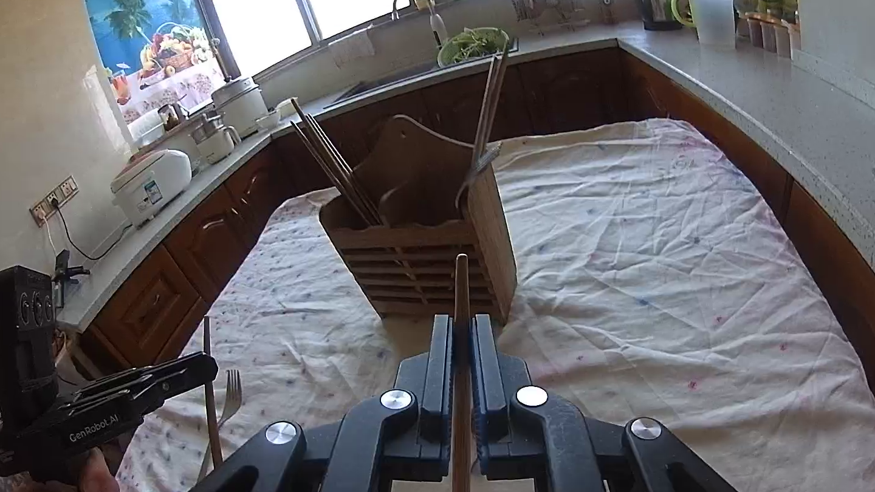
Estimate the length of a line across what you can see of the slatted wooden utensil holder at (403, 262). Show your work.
Real size ≈ 17.7 cm
Edges: (414, 314), (423, 127)
Size in pixels = √((423 − 414)² + (314 − 127)²) = 187 px
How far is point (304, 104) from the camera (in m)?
1.818
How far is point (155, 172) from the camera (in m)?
1.021
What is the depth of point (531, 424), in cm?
6.9
